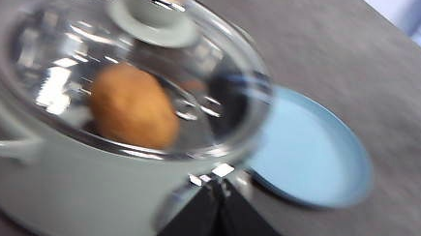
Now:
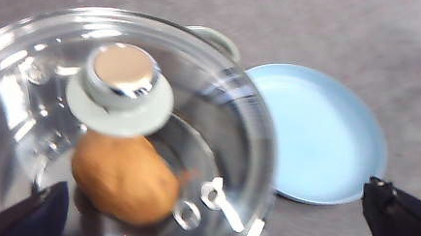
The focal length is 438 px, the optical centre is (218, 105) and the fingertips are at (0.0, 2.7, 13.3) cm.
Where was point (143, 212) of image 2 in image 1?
[142, 133]
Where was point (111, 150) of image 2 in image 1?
[129, 81]
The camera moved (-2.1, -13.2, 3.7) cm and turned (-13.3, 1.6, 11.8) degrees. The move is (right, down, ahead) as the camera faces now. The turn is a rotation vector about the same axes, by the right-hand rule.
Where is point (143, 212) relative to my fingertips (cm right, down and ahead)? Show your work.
Same point in image 1: (142, 133)
Lens distortion: small
Without the rotation = (142, 133) rotated by (13.3, -1.6, -11.8) degrees = (126, 48)
Parallax in y = 48 - 212 = -164 px
Pixels from centre = 48 - 105 = -57 px
Depth = (focal length × move down - pixels from centre × move ahead) / parallax = (438 × (-13.2) - (-57) × 3.7) / (-164) = (-5781.6 - (-210.9)) / (-164) = -5570.7 / (-164) = 34.0 cm
Right of the camera = (x - centre x) × depth / focal length = (143 - 218) × 34.0 / 438 = -5.8 cm
Down from the camera = (y - centre y) × depth / focal length = (212 - 105) × 34.0 / 438 = 8.3 cm
Offset = (right, down, depth) - fingertips = (-5.8, 8.3, 34.0) - (0.0, 2.7, 13.3) = (-5.8, 5.6, 20.7) cm
Between the fingers? no
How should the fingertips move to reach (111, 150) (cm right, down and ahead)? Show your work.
Same point in image 1: (129, 81)
Lens distortion: small
Without the rotation = (129, 81) rotated by (13.3, -1.6, -11.8) degrees = (99, -3)
Parallax in y = -3 - 150 = -153 px
Pixels from centre = -3 - 105 = -108 px
Depth = (focal length × move down - pixels from centre × move ahead) / parallax = (438 × (-13.2) - (-108) × 3.7) / (-153) = (-5781.6 - (-399.6)) / (-153) = -5382 / (-153) = 35.2 cm
Right of the camera = (x - centre x) × depth / focal length = (111 - 218) × 35.2 / 438 = -8.6 cm
Down from the camera = (y - centre y) × depth / focal length = (150 - 105) × 35.2 / 438 = 3.6 cm
Offset = (right, down, depth) - fingertips = (-8.6, 3.6, 35.2) - (0.0, 2.7, 13.3) = (-8.6, 0.9, 21.9) cm
Between the fingers? no
